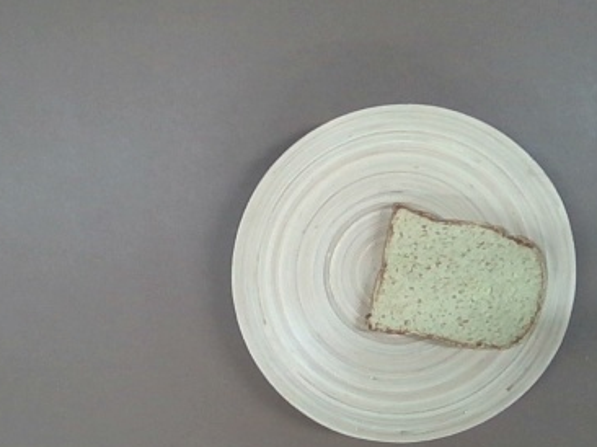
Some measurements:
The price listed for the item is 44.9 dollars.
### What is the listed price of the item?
44.9 dollars

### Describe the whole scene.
A slice of bread with a brown crust lies on a round, pale plate with a pattern of concentric rings. The plate sits on a plain grey surface, towards the right side of the view. The left side of the surface is empty.

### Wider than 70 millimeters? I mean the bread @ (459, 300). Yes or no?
yes

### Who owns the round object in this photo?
The photo can't show who owns it.

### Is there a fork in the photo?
No, there is no fork in the photo.

